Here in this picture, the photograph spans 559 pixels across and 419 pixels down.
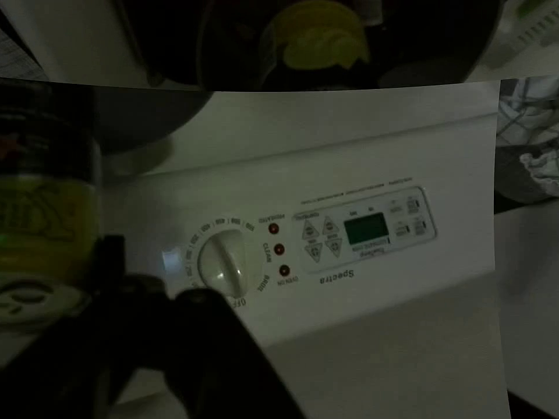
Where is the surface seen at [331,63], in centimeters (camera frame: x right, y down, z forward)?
(2.2, -6.1, 18.1)

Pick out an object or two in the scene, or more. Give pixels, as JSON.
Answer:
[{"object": "yellow bottle", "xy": [3, 209]}]

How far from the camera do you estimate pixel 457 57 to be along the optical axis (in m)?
0.265

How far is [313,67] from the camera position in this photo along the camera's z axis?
182 mm

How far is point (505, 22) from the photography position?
393 mm

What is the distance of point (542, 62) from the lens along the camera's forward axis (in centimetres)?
46.1

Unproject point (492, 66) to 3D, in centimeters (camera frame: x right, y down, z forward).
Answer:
(22.2, -14.9, 45.6)

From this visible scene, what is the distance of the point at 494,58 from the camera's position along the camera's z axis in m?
0.452

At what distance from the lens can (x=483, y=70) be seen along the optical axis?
0.455m

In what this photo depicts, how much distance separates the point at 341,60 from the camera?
0.595ft

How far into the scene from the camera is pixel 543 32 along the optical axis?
39.4cm
